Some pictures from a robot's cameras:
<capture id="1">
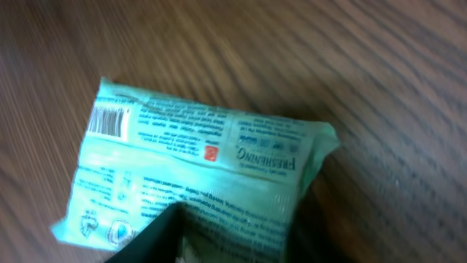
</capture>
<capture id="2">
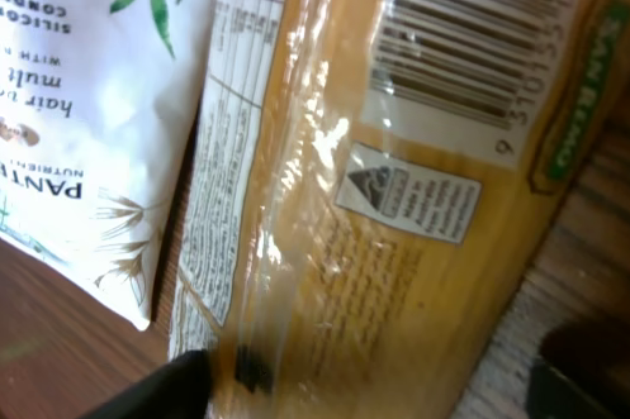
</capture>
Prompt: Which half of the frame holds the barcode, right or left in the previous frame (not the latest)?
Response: left

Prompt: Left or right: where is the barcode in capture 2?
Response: right

